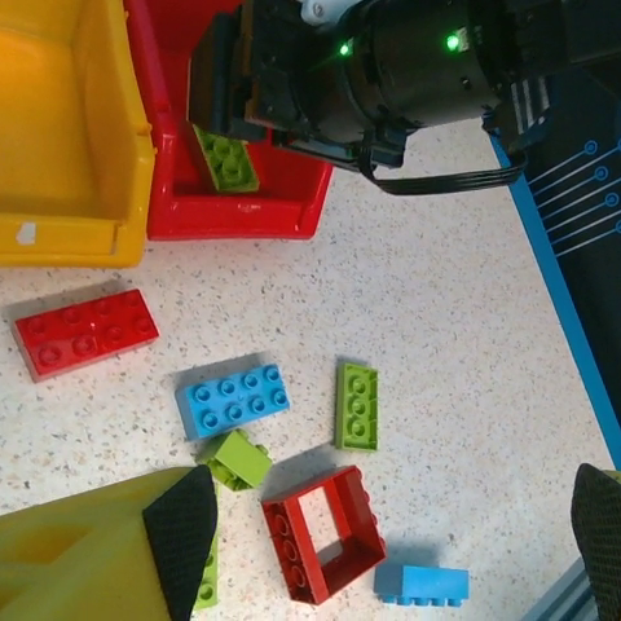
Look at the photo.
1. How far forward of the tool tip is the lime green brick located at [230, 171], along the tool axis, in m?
I'd say 0.299m.
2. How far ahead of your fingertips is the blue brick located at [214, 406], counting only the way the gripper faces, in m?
About 0.173m along the axis.
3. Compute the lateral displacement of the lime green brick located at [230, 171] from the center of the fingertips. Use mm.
120mm left, more or less.
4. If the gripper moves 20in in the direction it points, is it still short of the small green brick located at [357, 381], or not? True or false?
False
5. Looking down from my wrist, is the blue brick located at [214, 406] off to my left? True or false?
True
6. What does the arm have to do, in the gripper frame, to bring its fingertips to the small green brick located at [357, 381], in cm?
It's 2.9cm left, 15.1cm down and 25.2cm forward.
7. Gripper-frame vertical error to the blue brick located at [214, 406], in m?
Move 0.116m down.
